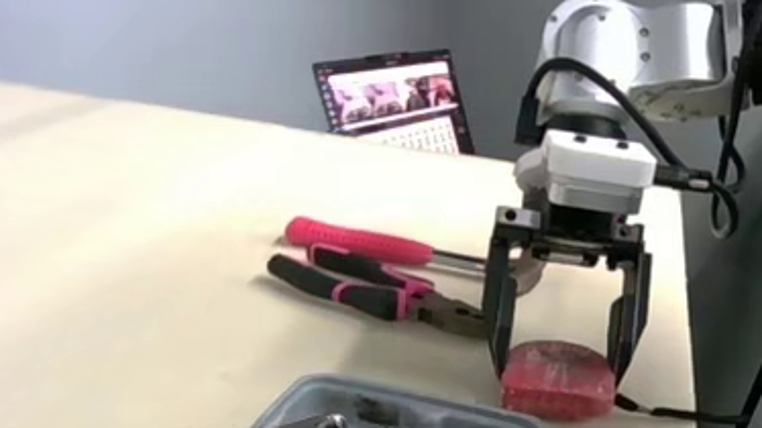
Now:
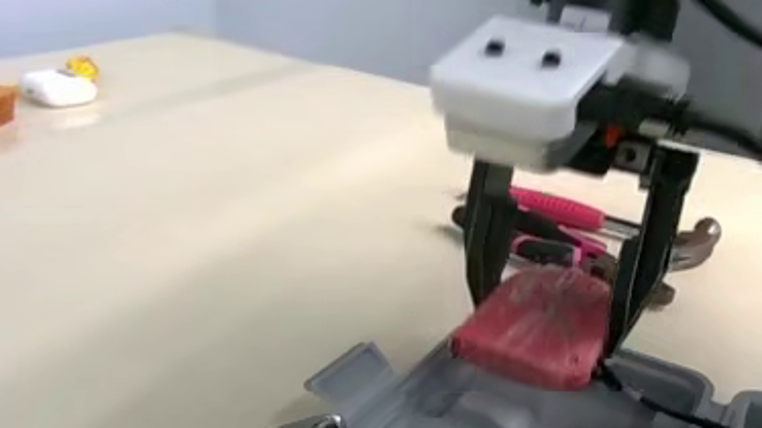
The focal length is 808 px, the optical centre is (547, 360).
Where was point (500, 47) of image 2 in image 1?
moved
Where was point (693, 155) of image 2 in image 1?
moved
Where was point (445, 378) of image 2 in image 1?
out of view
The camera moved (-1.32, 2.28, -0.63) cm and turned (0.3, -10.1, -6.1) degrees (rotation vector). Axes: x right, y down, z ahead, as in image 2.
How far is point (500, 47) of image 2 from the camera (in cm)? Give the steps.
Same point in image 1: it moved, so can't triangulate
Depth by eye ≈ 24.5 cm
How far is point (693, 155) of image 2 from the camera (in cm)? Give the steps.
Same point in image 1: it moved, so can't triangulate
Depth by eye ≈ 30.5 cm
